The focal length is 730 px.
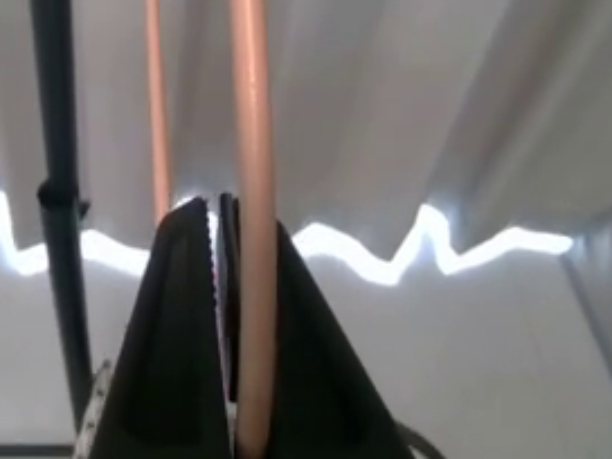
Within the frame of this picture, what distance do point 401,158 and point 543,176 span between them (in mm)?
242

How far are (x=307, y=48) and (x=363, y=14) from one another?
3.26 inches

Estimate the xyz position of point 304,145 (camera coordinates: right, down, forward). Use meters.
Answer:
(-0.006, -0.128, 1.118)

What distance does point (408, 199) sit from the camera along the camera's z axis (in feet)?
3.998

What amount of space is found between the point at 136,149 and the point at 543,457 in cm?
82.7

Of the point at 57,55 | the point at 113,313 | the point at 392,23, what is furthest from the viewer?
the point at 113,313

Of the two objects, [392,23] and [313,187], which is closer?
[392,23]

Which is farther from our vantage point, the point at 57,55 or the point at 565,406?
the point at 565,406

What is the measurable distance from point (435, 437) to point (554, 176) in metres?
0.457

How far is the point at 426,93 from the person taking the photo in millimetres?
1039

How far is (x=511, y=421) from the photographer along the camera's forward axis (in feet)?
4.233

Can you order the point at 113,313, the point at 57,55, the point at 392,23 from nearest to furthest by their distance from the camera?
the point at 57,55
the point at 392,23
the point at 113,313

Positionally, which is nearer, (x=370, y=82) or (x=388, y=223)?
(x=370, y=82)

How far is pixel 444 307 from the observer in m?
1.365

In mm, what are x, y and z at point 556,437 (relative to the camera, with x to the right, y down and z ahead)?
(404, 344, 1296)

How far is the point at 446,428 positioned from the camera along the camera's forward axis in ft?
4.108

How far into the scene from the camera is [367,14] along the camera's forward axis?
0.923m

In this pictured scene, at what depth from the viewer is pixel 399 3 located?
0.916 meters

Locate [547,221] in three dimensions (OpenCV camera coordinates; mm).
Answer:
(399, -14, 1333)

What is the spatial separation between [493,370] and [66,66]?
1.132 meters

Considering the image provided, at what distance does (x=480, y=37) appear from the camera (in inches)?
37.53

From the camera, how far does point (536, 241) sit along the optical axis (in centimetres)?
142.8
